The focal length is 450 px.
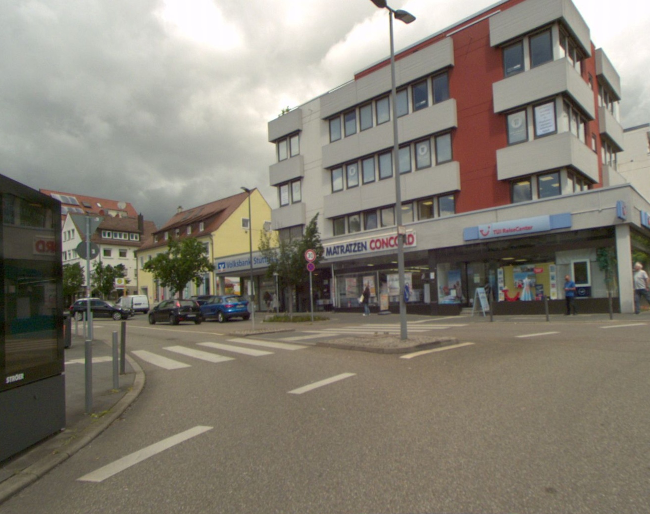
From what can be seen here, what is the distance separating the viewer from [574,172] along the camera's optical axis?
860 inches

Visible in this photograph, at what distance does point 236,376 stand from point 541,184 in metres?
19.4

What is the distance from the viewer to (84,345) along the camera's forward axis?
15.2 m

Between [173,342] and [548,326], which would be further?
[173,342]

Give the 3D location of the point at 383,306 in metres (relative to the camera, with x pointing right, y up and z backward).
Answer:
(3.32, -2.74, -24.47)

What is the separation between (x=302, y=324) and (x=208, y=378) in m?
13.3

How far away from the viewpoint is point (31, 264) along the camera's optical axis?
73.2 m

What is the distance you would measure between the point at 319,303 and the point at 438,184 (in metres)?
11.5

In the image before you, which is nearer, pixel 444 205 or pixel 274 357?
pixel 274 357

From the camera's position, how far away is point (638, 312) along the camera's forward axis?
615 inches

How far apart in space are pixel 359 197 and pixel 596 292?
16303 mm

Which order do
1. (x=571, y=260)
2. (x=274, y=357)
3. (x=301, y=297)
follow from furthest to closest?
(x=301, y=297), (x=571, y=260), (x=274, y=357)

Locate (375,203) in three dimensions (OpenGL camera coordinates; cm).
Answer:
(344, 342, -2931)

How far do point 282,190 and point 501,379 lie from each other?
31352 mm

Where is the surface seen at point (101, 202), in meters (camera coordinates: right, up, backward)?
(-35.06, 8.38, -76.04)

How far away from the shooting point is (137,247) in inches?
2561

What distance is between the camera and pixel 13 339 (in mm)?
17787

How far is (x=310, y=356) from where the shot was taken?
10.8 m

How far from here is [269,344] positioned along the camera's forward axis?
1369 centimetres

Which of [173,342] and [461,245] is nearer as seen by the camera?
[173,342]

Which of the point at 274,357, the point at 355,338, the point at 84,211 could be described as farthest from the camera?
the point at 84,211

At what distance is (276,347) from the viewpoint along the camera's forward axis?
42.1ft

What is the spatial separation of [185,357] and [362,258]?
1559cm
